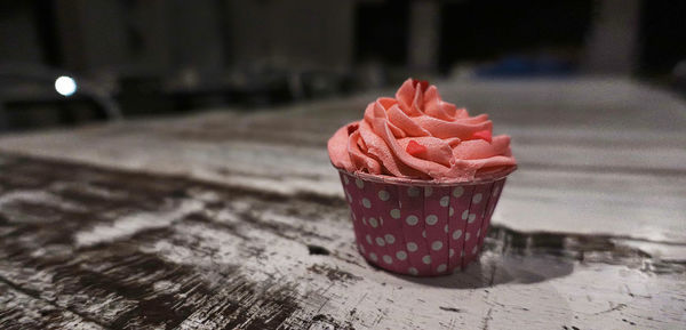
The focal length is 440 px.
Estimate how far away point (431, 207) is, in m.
0.162
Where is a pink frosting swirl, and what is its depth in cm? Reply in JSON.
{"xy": [420, 138], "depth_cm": 16.4}
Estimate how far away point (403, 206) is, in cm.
16.5
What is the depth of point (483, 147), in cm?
16.5
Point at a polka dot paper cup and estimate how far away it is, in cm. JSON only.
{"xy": [421, 219], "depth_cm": 16.5}
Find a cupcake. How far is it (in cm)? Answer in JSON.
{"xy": [420, 179], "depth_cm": 15.6}
